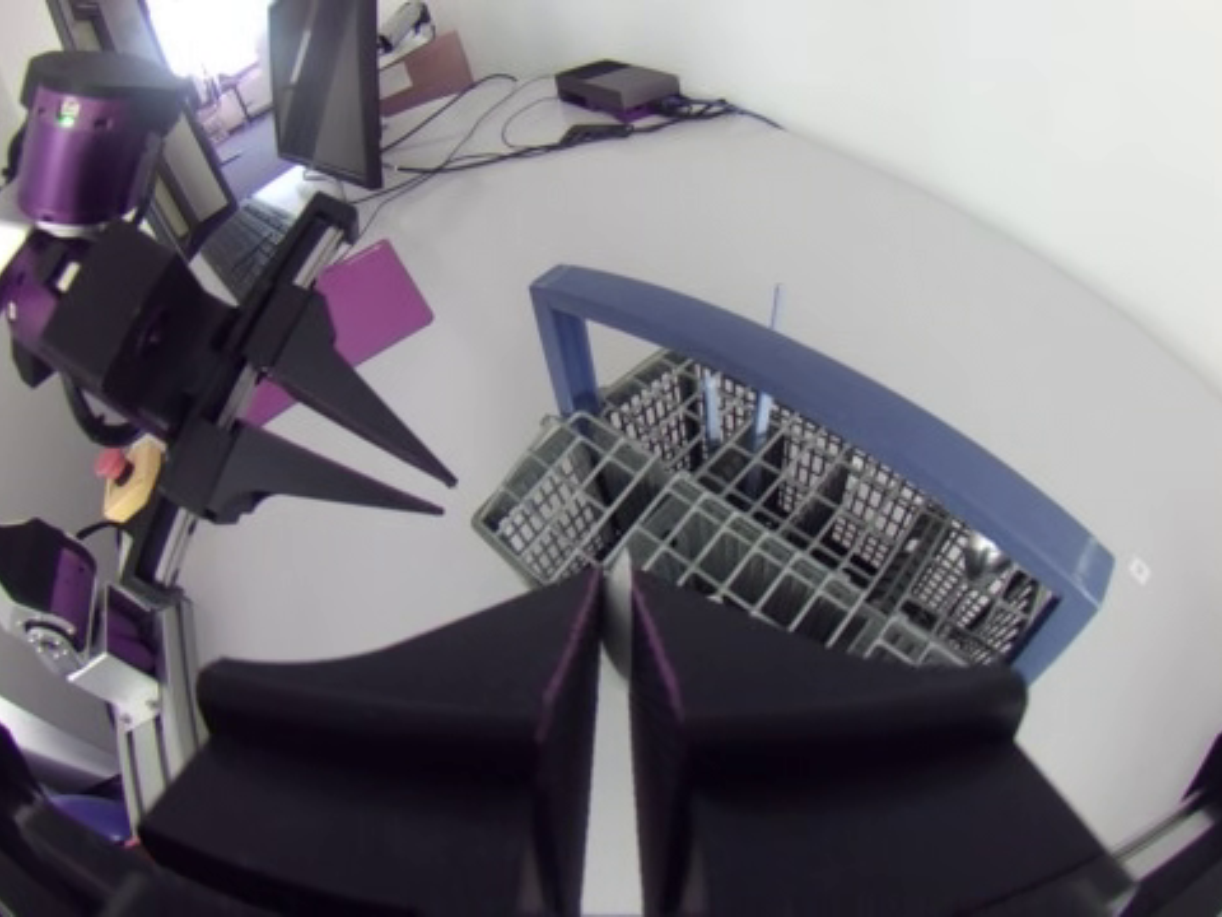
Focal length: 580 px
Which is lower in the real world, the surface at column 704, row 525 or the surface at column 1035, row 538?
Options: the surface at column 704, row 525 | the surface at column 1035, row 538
the surface at column 704, row 525
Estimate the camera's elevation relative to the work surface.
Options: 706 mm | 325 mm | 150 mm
325 mm
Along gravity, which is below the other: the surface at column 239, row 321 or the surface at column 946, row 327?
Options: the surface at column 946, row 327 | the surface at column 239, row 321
the surface at column 946, row 327
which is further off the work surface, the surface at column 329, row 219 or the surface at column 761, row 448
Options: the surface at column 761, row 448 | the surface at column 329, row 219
the surface at column 329, row 219
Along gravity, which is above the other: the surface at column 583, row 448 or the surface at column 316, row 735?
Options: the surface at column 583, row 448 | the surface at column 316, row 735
the surface at column 316, row 735
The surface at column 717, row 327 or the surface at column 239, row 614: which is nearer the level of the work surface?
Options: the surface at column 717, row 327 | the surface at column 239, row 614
the surface at column 239, row 614
